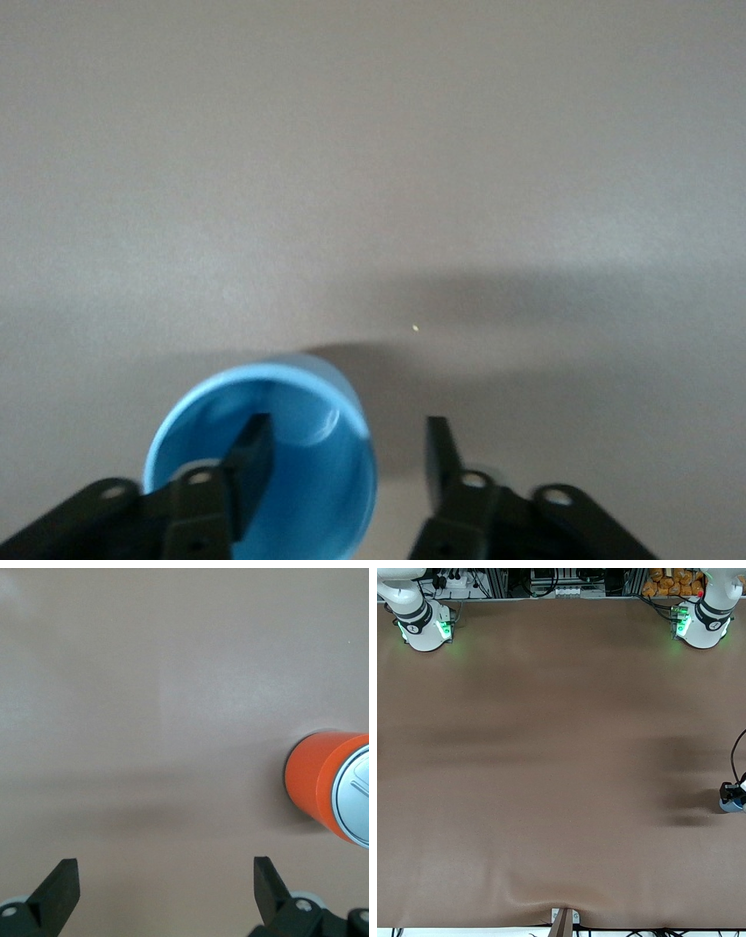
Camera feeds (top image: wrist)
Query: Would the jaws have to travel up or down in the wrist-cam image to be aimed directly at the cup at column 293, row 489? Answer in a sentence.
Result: To face the cup at column 293, row 489 head-on, the arm should shift in its camera frame down.
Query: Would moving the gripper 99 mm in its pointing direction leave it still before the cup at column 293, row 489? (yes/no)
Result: No.
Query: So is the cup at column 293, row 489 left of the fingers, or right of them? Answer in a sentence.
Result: Aligning the TCP with the cup at column 293, row 489 requires a shift to the left.
